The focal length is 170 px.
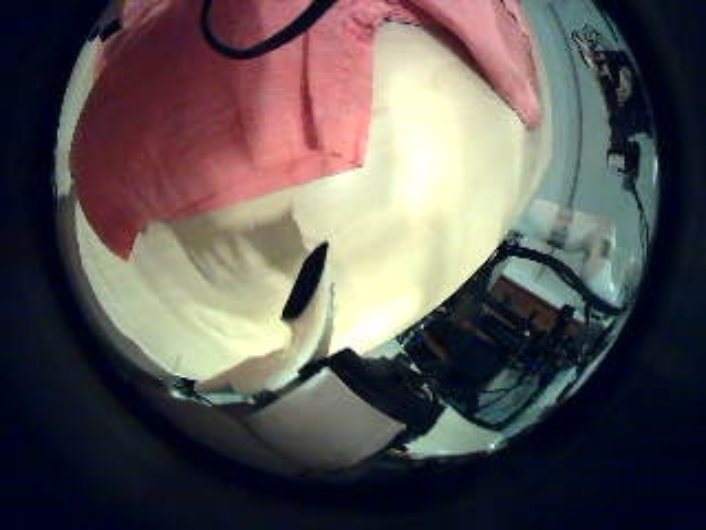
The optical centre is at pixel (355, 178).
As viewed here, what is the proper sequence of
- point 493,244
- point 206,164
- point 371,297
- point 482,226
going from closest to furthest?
point 206,164 → point 371,297 → point 482,226 → point 493,244

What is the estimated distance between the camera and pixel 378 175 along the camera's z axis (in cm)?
8.8

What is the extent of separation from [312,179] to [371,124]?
0.129 ft

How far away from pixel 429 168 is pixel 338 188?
0.198 ft

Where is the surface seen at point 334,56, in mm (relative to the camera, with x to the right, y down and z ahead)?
(-10, -56, 65)

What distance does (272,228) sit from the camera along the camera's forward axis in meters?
0.072

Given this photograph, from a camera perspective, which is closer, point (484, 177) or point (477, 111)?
point (477, 111)

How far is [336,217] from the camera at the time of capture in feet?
0.274

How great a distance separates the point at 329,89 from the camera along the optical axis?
0.224 ft

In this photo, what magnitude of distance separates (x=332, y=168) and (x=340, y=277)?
0.067 m

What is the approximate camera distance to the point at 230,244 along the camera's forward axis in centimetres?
6.4

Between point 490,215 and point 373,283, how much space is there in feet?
0.529

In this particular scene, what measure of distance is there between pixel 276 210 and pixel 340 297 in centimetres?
7.5

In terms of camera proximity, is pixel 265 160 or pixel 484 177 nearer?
pixel 265 160

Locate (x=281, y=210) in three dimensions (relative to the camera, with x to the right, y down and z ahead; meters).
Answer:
(-0.034, 0.015, 0.072)

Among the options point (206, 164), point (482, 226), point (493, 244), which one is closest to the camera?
point (206, 164)

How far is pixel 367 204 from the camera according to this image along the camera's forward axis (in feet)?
0.292

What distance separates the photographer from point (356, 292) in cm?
10.2

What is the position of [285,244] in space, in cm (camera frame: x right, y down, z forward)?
(-3.5, 3.2, 7.6)

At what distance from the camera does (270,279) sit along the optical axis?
76 mm

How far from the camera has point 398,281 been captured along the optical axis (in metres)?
0.116

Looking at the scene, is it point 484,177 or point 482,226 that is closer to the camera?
point 484,177

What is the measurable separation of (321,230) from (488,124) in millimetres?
166
